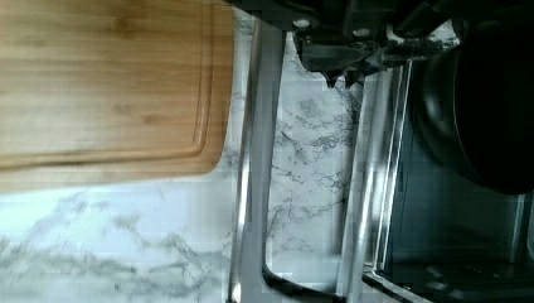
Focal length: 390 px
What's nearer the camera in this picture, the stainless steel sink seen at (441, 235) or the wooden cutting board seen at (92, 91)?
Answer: Of the stainless steel sink seen at (441, 235) and the wooden cutting board seen at (92, 91), nearest the camera position is the wooden cutting board.
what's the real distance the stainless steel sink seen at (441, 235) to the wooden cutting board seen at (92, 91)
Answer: The real-world distance between the stainless steel sink seen at (441, 235) and the wooden cutting board seen at (92, 91) is approximately 33.3cm.
